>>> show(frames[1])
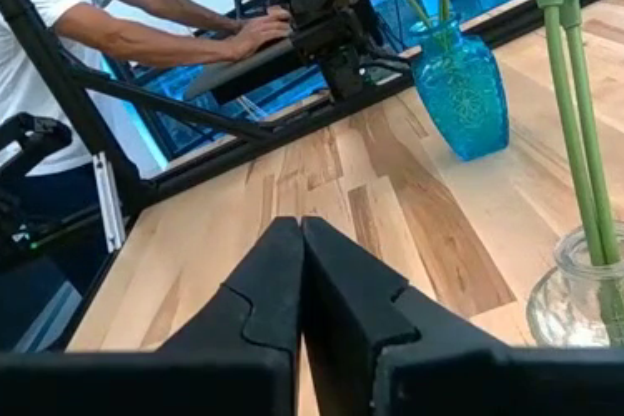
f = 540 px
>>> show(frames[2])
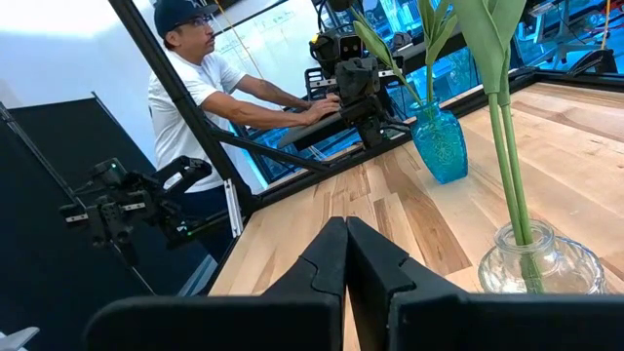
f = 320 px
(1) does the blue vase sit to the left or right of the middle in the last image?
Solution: right
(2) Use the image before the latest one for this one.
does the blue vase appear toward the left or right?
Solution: right
